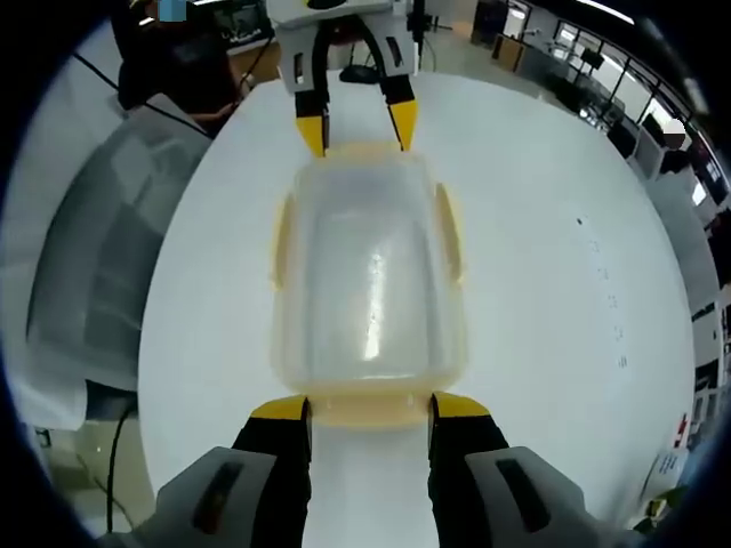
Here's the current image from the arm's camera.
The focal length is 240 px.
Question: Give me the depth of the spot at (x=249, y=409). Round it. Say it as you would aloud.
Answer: Seventeen centimetres.

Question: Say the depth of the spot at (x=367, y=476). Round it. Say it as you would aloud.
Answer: Fifteen centimetres.

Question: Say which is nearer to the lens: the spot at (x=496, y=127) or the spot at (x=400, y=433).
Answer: The spot at (x=400, y=433).

